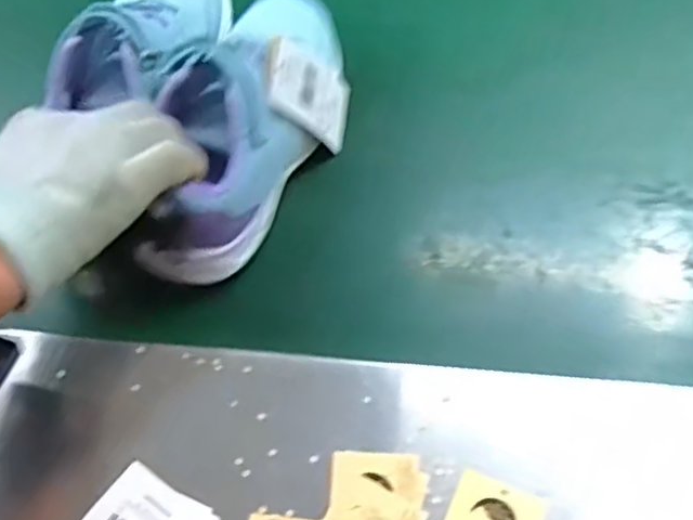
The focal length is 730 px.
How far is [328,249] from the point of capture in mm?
467

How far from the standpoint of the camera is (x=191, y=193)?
0.39 meters

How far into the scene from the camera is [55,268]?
349 millimetres

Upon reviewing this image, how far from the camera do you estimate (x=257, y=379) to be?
397 millimetres

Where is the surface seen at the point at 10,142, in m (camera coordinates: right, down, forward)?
(-0.164, -0.057, 0.360)

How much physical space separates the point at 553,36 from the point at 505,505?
0.38 m

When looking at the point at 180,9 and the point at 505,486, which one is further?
the point at 180,9

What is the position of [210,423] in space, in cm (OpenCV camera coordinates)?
(-7.2, 8.6, 38.6)

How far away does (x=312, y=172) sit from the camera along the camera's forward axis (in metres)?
0.48

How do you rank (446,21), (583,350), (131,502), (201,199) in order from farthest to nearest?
(446,21) → (583,350) → (201,199) → (131,502)

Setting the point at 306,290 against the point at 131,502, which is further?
the point at 306,290

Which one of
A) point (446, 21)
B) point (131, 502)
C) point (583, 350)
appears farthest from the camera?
point (446, 21)

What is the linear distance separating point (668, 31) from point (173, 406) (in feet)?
1.59

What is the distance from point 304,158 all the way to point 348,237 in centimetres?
6.0

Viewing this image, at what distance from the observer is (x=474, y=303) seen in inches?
17.89

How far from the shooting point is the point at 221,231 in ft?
1.37

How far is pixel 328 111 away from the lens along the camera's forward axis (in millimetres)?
476

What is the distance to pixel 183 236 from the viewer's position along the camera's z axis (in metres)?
0.40

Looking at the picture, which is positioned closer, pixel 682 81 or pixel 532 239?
pixel 532 239

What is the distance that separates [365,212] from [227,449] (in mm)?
176

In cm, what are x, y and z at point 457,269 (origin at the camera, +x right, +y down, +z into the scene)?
(6.9, 0.6, 45.7)

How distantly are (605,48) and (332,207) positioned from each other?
0.27 meters

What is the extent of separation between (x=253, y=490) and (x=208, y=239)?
0.14 m
